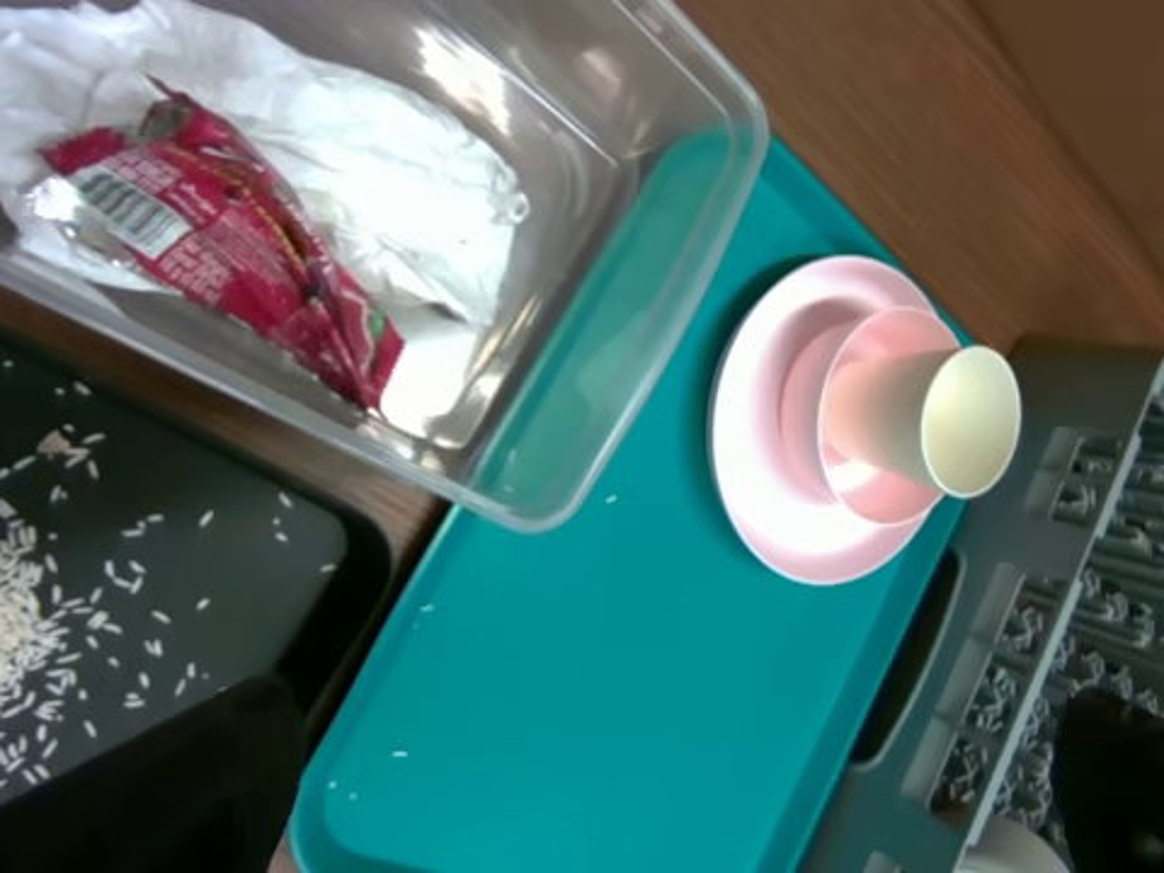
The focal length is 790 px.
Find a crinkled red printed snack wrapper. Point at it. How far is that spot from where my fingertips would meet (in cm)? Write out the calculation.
Where the fingertips would meet: at (675, 718), depth: about 9.5 cm
Crinkled red printed snack wrapper: at (197, 207), depth: about 24.8 cm
Forward = object depth - fingertip depth = 24.8 - 9.5 = 15.3 cm
Right of the fingertips: about -15.3 cm
Down from the fingertips: about -10.7 cm
Total distance = sqrt(forward^2 + right^2 + down^2) = sqrt(15.3^2 + (-15.3)^2 + (-10.7)^2) = 24.1 cm
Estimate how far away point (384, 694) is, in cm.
34.9
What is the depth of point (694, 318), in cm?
40.9
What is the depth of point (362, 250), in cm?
29.4
